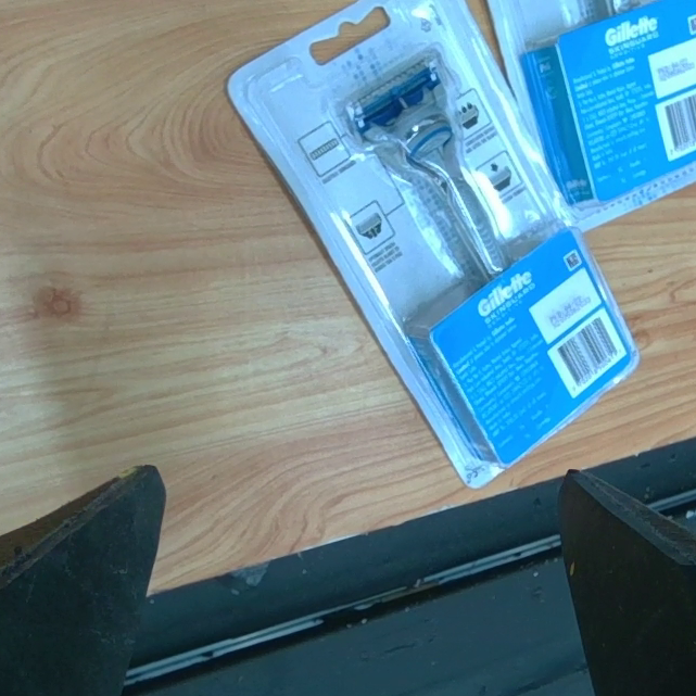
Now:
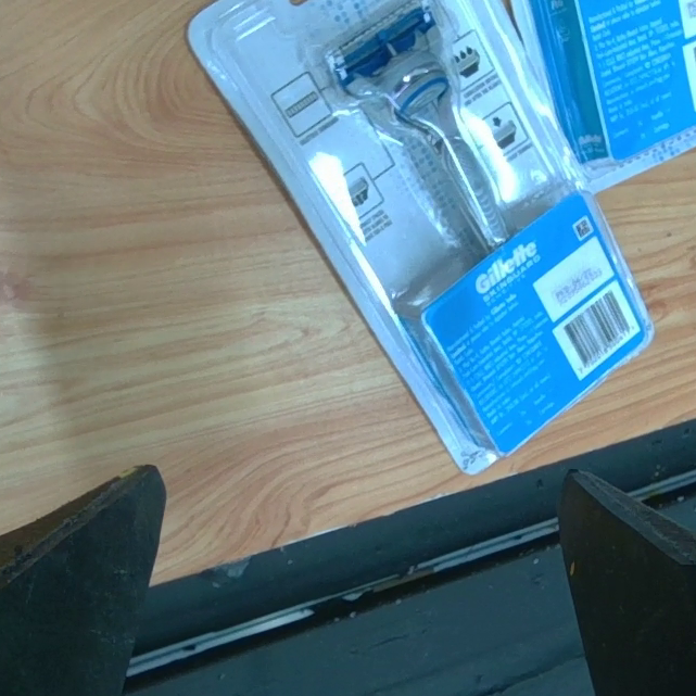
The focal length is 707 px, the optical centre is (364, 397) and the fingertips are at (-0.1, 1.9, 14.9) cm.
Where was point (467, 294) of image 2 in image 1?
[470, 316]
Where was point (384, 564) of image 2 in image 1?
[393, 576]
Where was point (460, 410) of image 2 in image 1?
[464, 425]
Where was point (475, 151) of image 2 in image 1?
[476, 191]
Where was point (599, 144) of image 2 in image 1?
[585, 188]
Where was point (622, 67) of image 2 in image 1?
[603, 121]
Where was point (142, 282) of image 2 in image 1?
[180, 302]
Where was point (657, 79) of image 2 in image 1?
[634, 132]
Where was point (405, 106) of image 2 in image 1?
[415, 150]
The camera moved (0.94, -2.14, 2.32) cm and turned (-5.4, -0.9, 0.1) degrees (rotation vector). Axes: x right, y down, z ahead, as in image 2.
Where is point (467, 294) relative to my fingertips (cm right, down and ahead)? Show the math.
In image 1: (470, 316)
Lens distortion: small
Corrected for the turn = (470, 316) rotated by (5.4, 0.9, -0.1) degrees = (483, 247)
Disparity in y = 247 − 294 = -47 px
Pixels from centre = 247 − 397 = -150 px
Depth = (focal length × move down − pixels from centre × move ahead) ÷ disparity = (707 × (-2.14) − (-150) × 2.32) ÷ (-47) = (-1512.98 − (-348)) ÷ (-47) = -1164.98 ÷ (-47) = 24.8 cm
Right of the camera = (x − centre x) × depth ÷ focal length = (467 − 364) × 24.8 ÷ 707 = 3.6 cm
Down from the camera = (y − centre y) × depth ÷ focal length = (294 − 397) × 24.8 ÷ 707 = -3.6 cm
Offset = (right, down, depth) − fingertips = (3.6, -3.6, 24.8) − (-0.1, 1.9, 14.9) = (3.7, -5.5, 9.9) cm
Between the fingers? no
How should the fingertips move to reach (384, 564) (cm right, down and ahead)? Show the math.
In image 1: (393, 576)
Lens distortion: small
Corrected for the turn = (393, 576) rotated by (5.4, 0.9, -0.1) degrees = (404, 507)
Disparity in y = 507 − 564 = -57 px
Pixels from centre = 507 − 397 = 110 px
Depth = (focal length × move down − pixels from centre × move ahead) ÷ disparity = (707 × (-2.14) − 110 × 2.32) ÷ (-57) = (-1512.98 − 255.2) ÷ (-57) = -1768.18 ÷ (-57) = 31.0 cm
Right of the camera = (x − centre x) × depth ÷ focal length = (384 − 364) × 31.0 ÷ 707 = 0.9 cm
Down from the camera = (y − centre y) × depth ÷ focal length = (564 − 397) × 31.0 ÷ 707 = 7.3 cm
Offset = (right, down, depth) − fingertips = (0.9, 7.3, 31.0) − (-0.1, 1.9, 14.9) = (1.0, 5.4, 16.1) cm
Between the fingers? no
